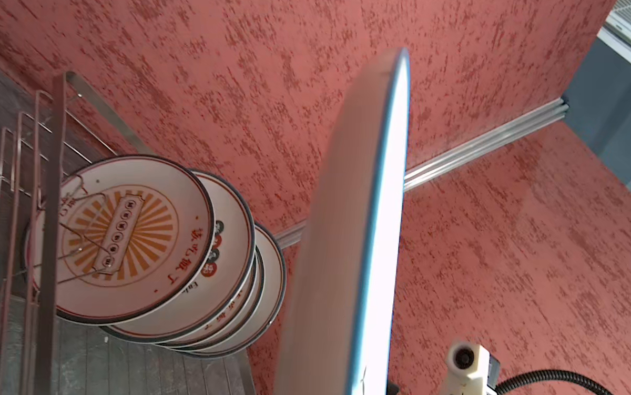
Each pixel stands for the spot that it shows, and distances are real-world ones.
[INFO] pixel x=336, y=327 distance from pixel x=614, y=208: 102.2 cm
[INFO] pixel x=541, y=390 depth estimate: 70.5 cm
[INFO] pixel x=452, y=28 observed depth: 64.5 cm
[INFO] viewer distance to pixel x=614, y=208: 84.2 cm
[INFO] pixel x=204, y=259 observed depth: 32.4 cm
